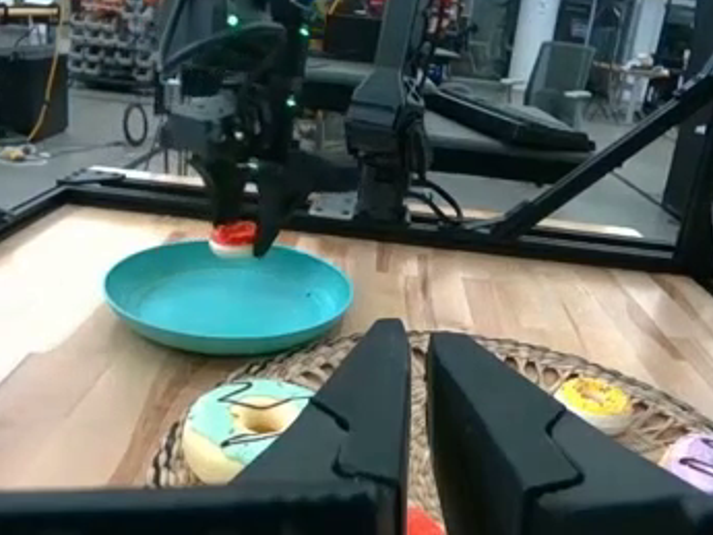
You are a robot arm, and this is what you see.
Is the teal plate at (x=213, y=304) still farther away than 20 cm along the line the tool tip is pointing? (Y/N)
Y
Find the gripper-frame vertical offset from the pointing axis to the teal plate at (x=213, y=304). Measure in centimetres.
14.4 down
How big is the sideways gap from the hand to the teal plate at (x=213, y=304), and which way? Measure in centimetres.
11.3 to the left
